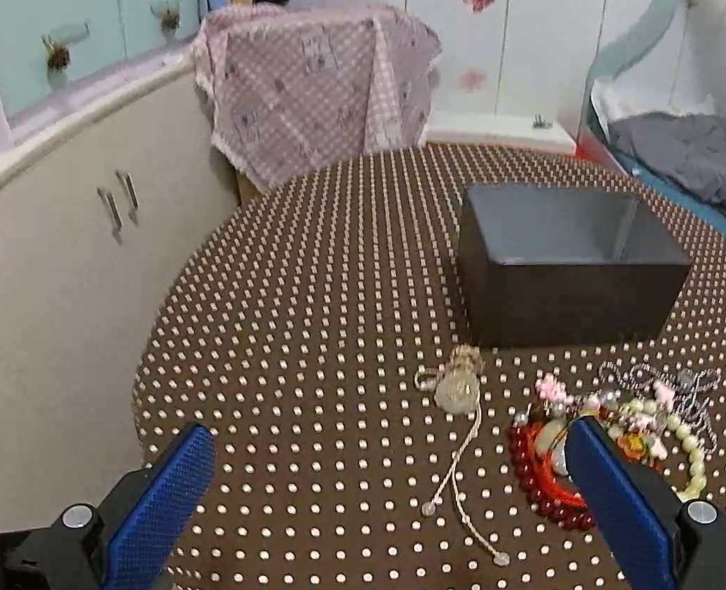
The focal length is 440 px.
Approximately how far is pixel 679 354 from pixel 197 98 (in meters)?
1.099

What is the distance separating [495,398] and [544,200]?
0.453 feet

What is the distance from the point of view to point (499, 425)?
21.8 cm

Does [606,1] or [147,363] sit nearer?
[147,363]

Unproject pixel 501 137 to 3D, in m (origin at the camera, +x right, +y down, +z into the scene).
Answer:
(0.483, -0.560, 1.423)

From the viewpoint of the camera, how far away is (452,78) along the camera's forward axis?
1570mm

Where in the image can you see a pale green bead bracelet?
(696, 459)

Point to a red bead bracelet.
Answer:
[537, 487]

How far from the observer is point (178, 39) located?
94.0cm

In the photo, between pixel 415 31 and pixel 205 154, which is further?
pixel 415 31

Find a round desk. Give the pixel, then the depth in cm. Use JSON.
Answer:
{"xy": [319, 303], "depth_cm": 30.0}

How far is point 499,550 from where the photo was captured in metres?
0.165

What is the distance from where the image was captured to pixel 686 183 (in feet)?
3.311

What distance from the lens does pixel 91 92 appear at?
27.89 inches

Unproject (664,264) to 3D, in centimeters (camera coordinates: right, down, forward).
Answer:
(17.8, -1.9, 21.4)

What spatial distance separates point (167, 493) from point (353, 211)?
336 millimetres

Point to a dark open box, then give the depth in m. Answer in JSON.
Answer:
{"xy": [573, 268], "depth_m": 0.218}

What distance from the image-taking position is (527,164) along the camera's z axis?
1.538 feet

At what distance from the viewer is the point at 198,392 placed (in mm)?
242

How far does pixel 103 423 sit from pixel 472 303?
2.567ft

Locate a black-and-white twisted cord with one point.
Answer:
(689, 392)

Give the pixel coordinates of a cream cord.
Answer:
(460, 395)

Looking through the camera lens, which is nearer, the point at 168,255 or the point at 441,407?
the point at 441,407
